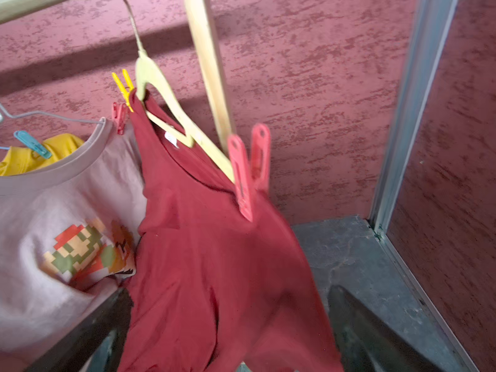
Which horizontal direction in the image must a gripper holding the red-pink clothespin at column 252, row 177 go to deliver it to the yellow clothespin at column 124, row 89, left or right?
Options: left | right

left

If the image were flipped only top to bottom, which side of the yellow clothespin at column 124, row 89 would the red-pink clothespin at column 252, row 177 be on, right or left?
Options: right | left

right

